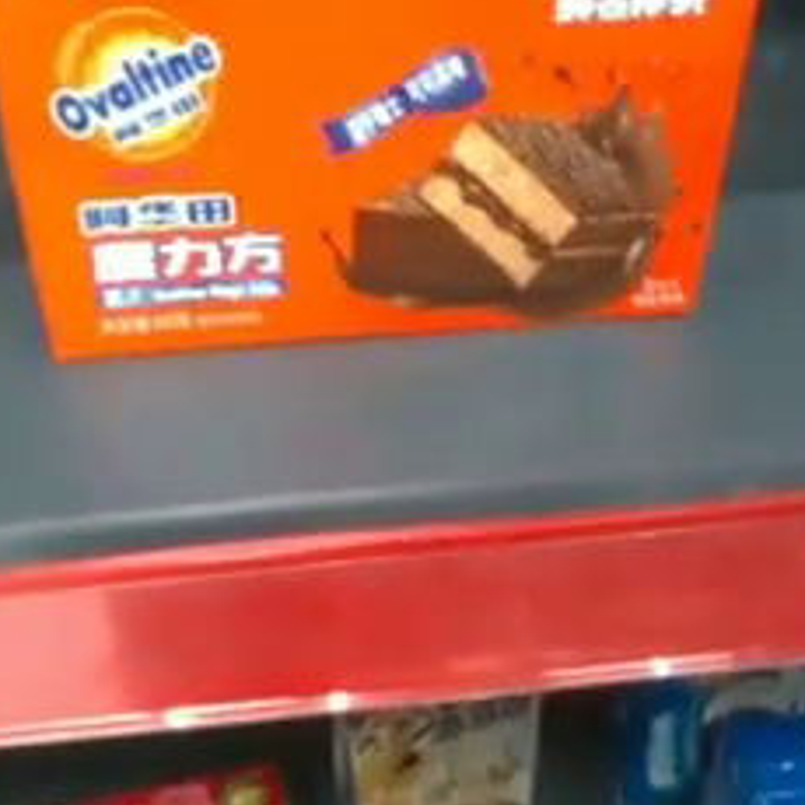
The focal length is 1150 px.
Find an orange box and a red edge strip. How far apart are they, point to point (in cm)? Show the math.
Orange box: pixel (372, 124), depth ≈ 25.8 cm
Red edge strip: pixel (285, 628), depth ≈ 25.2 cm
Difference across the image ≈ 11.4 cm
Depth difference = 25.8 - 25.2 = 0.6 cm
Straight-line distance = √(difference across the image² + depth difference²) = √(11.4² + 0.6²) = 11.4 cm
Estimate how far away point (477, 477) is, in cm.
24.7
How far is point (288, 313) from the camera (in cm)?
28.6
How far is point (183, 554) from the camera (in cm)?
24.1
